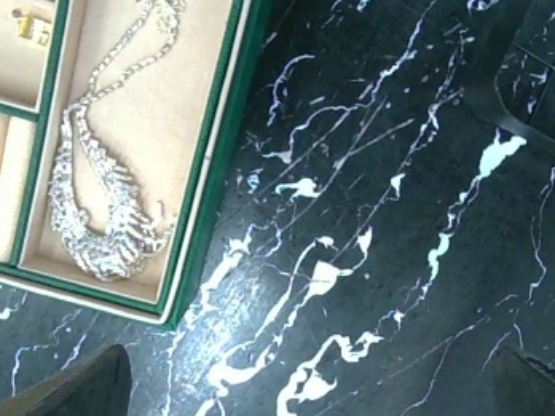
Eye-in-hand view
Input: Under 20 cm from the camera, the spot at pixel column 335, row 59?
Output: no
Input: Tell me the distance from the viewpoint to the spot at pixel column 144, row 43. In cm, please.
Output: 27.6 cm
Input: Could you tell me how far apart the spot at pixel column 23, row 171 and the spot at pixel column 16, row 94 really are in cm?
Output: 3.4 cm
Input: Find the depth of the spot at pixel column 23, row 171. In cm, please.
Output: 27.1 cm
Input: Estimate the camera's range to the spot at pixel column 412, row 310. In cm, please.
Output: 32.9 cm
